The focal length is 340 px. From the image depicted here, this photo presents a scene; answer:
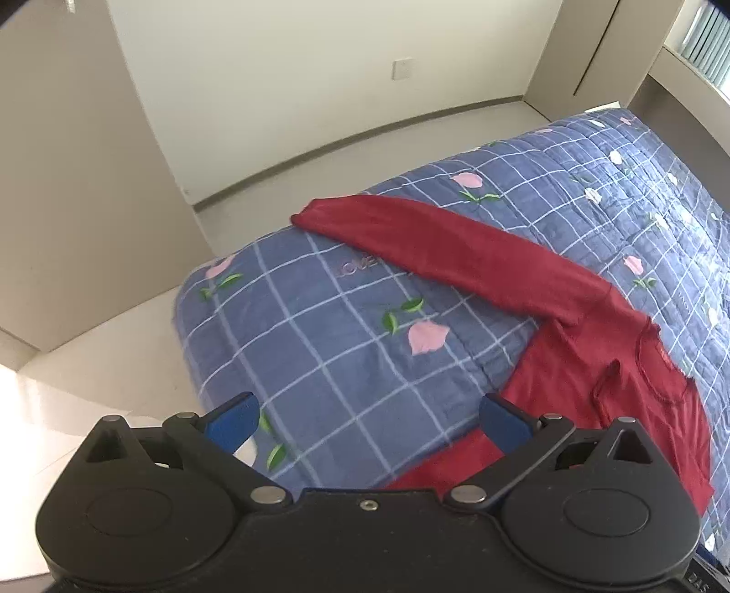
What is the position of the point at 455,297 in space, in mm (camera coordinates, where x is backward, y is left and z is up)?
(-430, -108, 23)

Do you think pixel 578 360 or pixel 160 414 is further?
pixel 160 414

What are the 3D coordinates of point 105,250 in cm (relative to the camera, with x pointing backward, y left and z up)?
(-68.9, 70.0, 17.1)

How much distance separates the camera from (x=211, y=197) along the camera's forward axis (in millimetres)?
1126

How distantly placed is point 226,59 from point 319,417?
982 millimetres

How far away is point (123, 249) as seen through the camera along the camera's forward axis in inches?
28.56

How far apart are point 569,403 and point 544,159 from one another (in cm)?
47.6

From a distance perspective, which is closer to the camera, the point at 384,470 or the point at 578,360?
the point at 384,470

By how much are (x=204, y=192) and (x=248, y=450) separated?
1.076 meters

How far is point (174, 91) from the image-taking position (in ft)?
2.282

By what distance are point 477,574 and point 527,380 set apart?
15.09 inches

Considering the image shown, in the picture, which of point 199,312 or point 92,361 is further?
point 92,361

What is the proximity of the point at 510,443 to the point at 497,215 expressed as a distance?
451mm

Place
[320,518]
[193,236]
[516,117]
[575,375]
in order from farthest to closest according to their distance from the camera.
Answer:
[516,117]
[193,236]
[575,375]
[320,518]

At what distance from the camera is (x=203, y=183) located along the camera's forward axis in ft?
3.470

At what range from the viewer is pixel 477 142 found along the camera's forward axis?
1.393 meters

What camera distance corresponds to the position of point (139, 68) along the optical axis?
56.2 cm

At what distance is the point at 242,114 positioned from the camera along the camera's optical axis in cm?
91.7

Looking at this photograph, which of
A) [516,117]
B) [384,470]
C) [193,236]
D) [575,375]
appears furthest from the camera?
[516,117]

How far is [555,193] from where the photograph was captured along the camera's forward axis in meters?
0.531

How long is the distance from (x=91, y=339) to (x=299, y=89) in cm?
111.9

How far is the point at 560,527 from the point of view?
4.6cm

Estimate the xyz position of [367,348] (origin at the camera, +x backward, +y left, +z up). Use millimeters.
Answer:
(-393, 3, -38)
